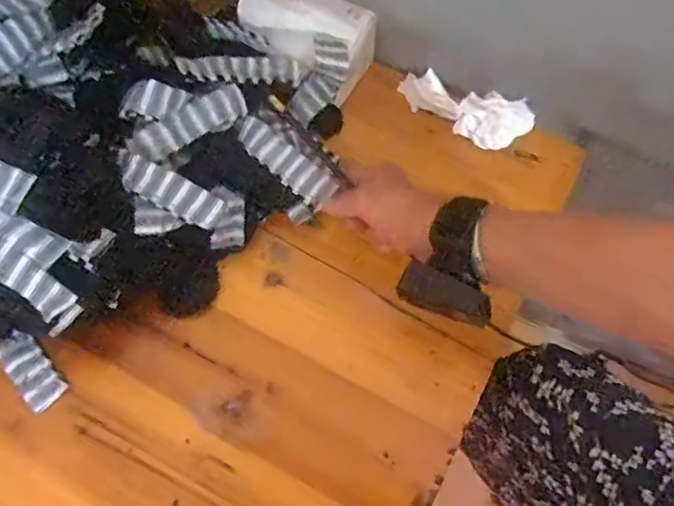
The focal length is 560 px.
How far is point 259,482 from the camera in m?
0.465

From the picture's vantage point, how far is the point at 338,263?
0.543 m

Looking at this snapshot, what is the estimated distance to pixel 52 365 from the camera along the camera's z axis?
494mm

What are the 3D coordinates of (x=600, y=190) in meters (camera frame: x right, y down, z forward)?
(0.296, -0.070, 0.629)

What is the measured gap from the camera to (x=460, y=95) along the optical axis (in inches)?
25.38

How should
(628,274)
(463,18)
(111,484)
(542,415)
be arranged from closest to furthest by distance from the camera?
1. (628,274)
2. (111,484)
3. (542,415)
4. (463,18)

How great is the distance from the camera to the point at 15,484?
455 mm

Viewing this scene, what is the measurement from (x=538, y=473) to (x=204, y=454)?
30.8 cm

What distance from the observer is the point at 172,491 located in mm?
459

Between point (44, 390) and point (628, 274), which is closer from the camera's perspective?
point (628, 274)

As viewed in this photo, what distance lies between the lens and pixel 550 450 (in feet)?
1.650

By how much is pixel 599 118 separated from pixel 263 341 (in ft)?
1.341

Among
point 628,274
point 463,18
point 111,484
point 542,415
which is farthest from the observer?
point 463,18

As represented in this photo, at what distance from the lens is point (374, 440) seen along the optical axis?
1.580 ft

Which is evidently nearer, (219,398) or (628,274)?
(628,274)

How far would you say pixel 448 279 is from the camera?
1.405ft

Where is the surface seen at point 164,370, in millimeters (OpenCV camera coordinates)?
(-154, 105, 501)

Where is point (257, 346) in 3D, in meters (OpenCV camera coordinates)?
(-0.073, 0.085, 0.512)

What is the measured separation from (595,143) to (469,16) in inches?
7.49

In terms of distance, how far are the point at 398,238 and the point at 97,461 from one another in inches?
12.41

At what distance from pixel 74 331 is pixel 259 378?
0.558 ft

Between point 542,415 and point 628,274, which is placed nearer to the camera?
point 628,274

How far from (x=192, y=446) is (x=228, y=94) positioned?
0.322m
